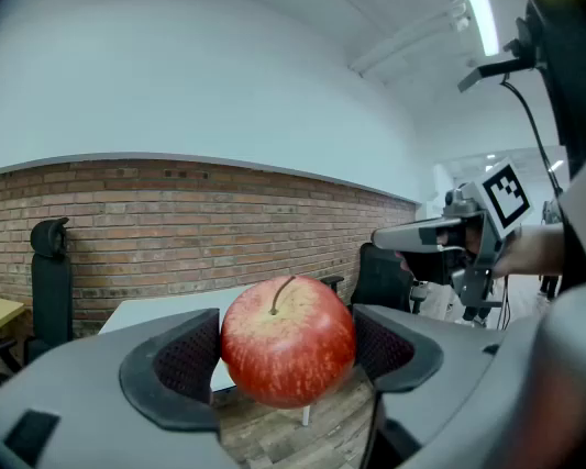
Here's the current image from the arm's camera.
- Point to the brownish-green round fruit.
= Not visible
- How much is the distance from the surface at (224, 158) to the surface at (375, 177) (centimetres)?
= 129.2
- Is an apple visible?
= Yes
